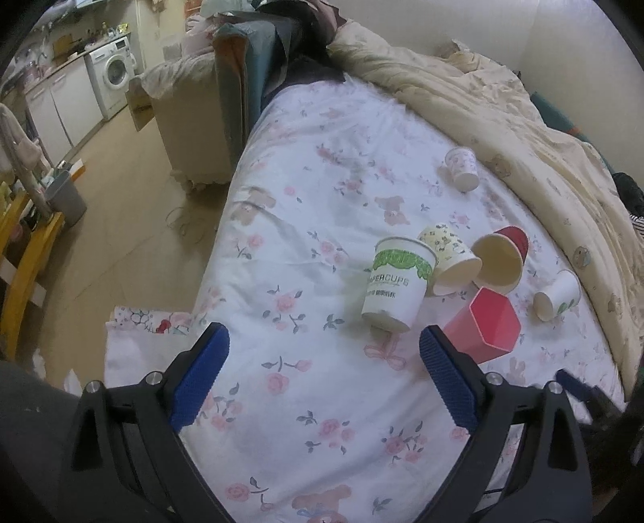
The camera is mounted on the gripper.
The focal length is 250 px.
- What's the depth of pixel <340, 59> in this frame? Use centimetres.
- Estimated at 73.4 centimetres.
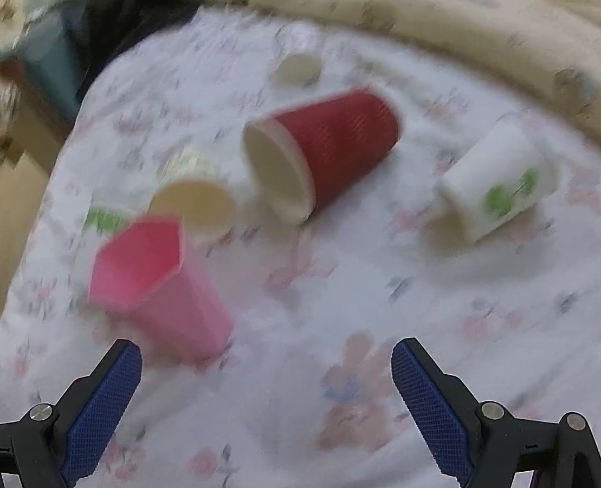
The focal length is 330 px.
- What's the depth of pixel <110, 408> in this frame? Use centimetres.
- Estimated at 8.2 centimetres.
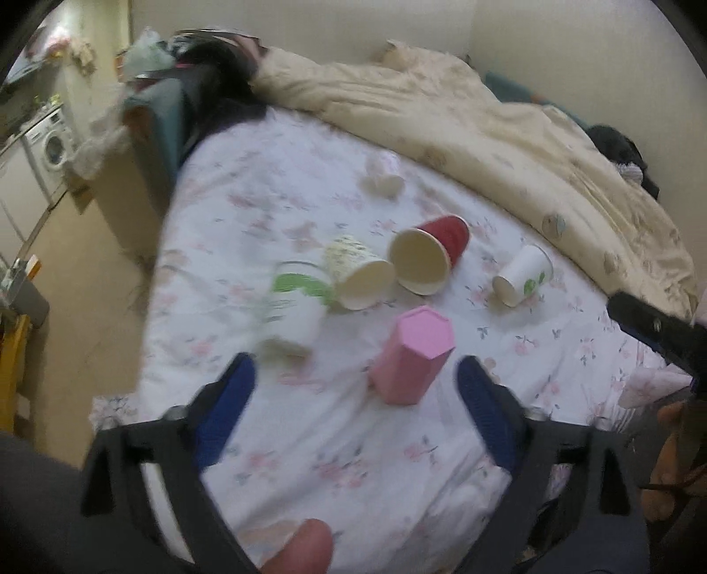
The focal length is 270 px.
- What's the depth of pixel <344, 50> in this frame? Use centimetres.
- Estimated at 112.3 centimetres.
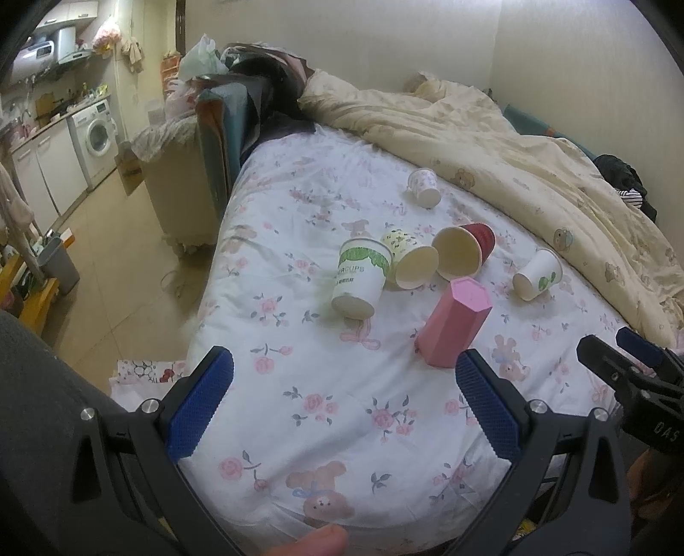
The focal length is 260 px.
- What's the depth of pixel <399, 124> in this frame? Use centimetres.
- Estimated at 71.6 centimetres.
